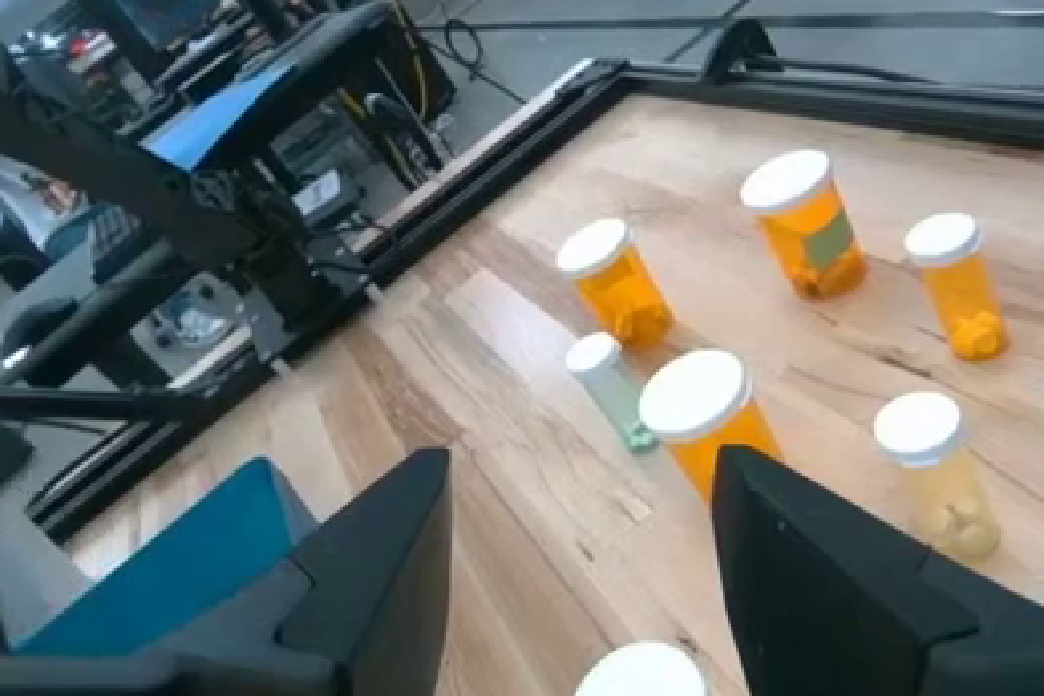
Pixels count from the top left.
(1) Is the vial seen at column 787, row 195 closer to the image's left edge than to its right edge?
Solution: no
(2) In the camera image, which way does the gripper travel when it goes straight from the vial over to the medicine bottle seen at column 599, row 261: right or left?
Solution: left
